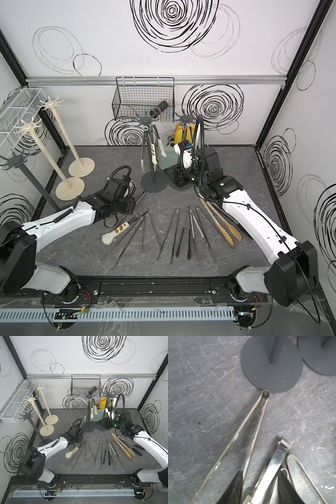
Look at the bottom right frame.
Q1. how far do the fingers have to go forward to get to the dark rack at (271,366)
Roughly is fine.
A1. The remaining forward travel before the fingers are even with the dark rack at (271,366) is 0.17m.

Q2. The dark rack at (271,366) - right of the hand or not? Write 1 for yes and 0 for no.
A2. 1

